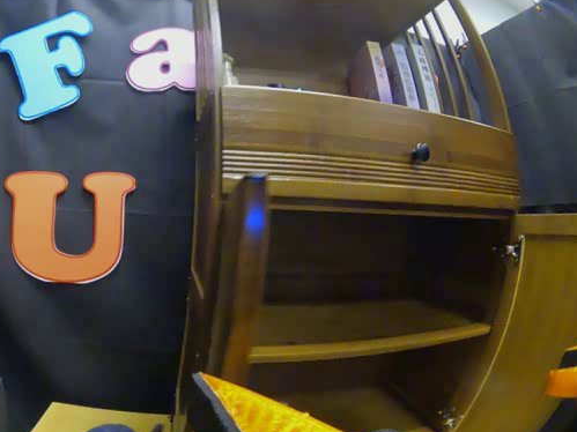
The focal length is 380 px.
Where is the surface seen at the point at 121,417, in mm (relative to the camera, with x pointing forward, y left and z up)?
(701, 336, -556)

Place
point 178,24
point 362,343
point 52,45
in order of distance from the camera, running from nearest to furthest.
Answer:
point 362,343, point 52,45, point 178,24

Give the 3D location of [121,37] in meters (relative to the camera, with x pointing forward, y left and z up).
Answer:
(0.794, 0.377, 0.539)

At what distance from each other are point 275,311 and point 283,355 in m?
0.234

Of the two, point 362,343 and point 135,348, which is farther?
point 135,348

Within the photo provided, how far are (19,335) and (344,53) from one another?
113.1cm

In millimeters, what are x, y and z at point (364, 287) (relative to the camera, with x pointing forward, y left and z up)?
(851, -190, -178)

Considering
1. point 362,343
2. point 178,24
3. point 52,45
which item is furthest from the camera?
point 178,24

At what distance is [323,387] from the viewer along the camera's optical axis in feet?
2.754

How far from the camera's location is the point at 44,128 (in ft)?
2.327

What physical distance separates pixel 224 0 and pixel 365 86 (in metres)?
0.361

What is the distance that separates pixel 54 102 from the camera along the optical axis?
71.1 centimetres

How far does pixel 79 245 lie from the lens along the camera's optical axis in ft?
2.399

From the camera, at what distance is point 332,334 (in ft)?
1.844

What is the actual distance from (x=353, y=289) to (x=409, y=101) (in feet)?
1.541

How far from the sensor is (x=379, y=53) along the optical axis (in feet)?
2.419

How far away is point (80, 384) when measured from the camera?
2.377 ft

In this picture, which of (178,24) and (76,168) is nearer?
(76,168)

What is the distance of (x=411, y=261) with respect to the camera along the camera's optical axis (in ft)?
2.923

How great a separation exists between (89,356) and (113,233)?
0.353m

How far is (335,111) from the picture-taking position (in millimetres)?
466

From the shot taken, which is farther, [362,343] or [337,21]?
[337,21]

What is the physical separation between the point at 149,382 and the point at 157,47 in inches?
38.21
